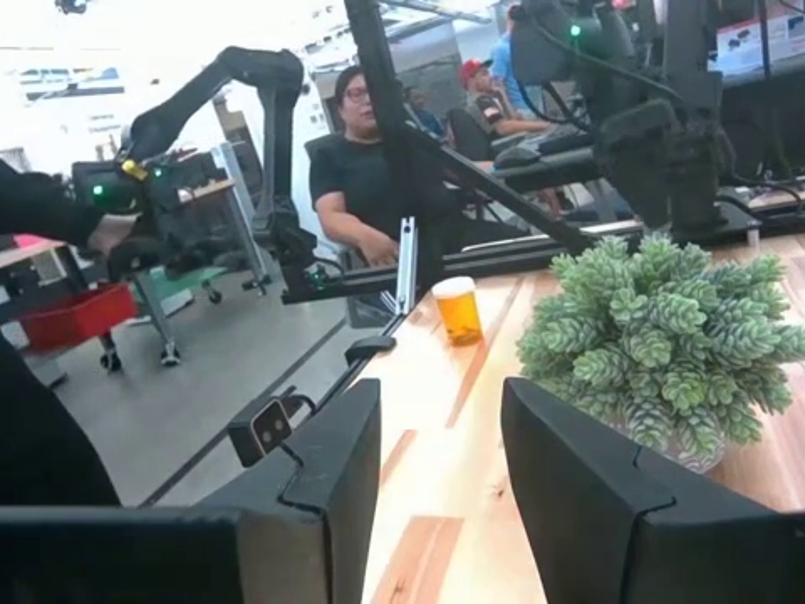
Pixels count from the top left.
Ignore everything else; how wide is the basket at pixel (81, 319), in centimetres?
approx. 25.5 centimetres
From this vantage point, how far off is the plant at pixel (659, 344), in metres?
approx. 0.272 metres
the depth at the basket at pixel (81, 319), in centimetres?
approx. 318.7 centimetres
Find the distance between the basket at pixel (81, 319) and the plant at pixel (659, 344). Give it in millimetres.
approx. 3509 millimetres
